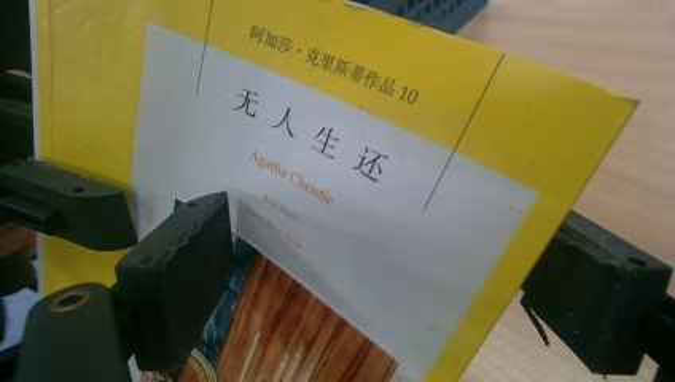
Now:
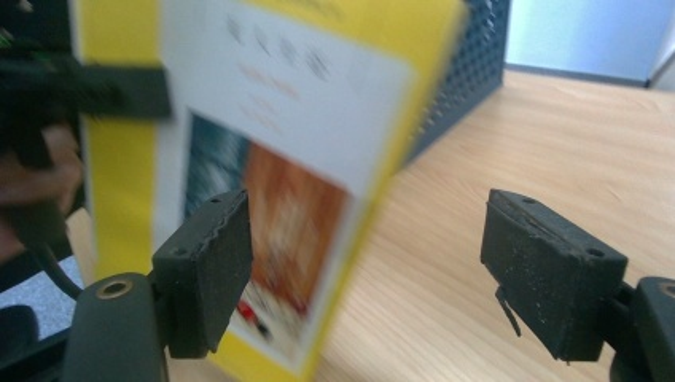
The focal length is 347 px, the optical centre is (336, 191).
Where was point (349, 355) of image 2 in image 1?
hidden
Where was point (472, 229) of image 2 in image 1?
hidden
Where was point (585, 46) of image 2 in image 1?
out of view
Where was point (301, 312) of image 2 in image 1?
hidden
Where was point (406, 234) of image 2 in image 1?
hidden
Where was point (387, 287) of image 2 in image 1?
hidden
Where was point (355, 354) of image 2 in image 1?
hidden
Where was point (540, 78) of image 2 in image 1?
out of view
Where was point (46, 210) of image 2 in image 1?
out of view
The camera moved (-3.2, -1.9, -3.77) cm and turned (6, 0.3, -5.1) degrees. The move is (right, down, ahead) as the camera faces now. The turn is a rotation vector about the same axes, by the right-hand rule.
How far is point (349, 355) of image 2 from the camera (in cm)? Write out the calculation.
Same point in image 1: hidden, so can't triangulate
Depth ≈ 23.5 cm
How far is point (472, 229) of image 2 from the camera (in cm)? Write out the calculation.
Same point in image 1: hidden, so can't triangulate
Depth ≈ 29.7 cm
